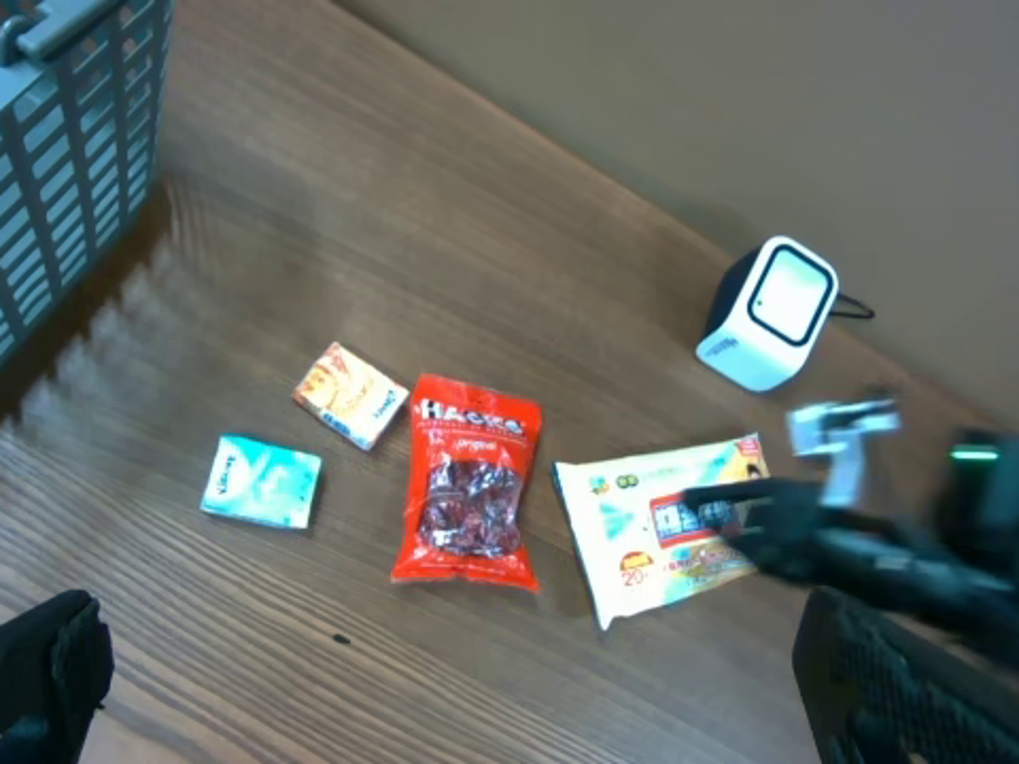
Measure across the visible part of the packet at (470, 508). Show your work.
Actual size ≈ 15.3 cm
Opposite edges: (465, 577), (479, 389)
Apparent size = √((479 - 465)² + (577 - 389)²) = 189 px
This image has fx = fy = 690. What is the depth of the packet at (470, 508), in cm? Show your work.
Depth = focal length · actual size / apparent size = 690 · 15.3 / 189 = 55.9 cm
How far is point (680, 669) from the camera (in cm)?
56.5
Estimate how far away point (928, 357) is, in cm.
75.9
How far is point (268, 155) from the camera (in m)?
0.604
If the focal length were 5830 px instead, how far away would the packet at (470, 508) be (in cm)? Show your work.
Depth = focal length · actual size / apparent size = 5830 · 15.3 / 189 = 472.0 cm
